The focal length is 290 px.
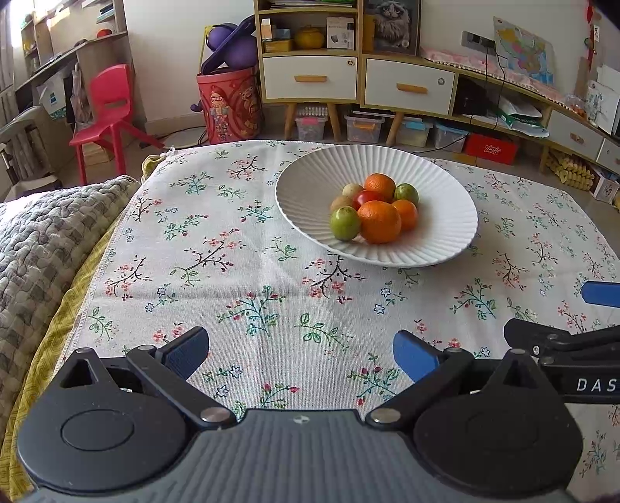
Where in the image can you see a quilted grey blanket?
[47, 248]

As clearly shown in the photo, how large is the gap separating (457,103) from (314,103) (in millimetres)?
604

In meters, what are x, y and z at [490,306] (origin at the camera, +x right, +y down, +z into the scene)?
(0.173, 0.038, 0.222)

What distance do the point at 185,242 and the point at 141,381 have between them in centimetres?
22.4

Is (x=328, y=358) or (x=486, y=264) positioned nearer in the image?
(x=328, y=358)

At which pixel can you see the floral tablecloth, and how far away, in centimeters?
(252, 271), 25.7 centimeters

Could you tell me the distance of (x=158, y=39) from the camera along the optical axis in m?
0.979

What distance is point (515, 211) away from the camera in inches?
13.08

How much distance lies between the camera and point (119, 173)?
0.974m

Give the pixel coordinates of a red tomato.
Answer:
(366,198)

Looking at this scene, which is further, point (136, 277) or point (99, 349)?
point (136, 277)

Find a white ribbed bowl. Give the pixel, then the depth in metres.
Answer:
(446, 201), 0.285 metres

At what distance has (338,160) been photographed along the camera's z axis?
1.103 feet

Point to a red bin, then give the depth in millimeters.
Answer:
[229,105], 1030 millimeters

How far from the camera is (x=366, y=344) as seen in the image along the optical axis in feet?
0.689

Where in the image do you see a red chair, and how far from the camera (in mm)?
[107,112], 990 mm

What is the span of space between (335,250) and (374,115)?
1.073 meters

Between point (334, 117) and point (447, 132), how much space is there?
506 mm

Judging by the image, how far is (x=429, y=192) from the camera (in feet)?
0.996

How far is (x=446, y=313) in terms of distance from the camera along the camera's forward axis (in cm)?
22.3

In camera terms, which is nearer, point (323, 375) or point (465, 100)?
point (323, 375)

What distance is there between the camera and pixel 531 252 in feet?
0.898

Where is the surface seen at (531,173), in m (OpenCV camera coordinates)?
(1.135, -0.454, 1.042)
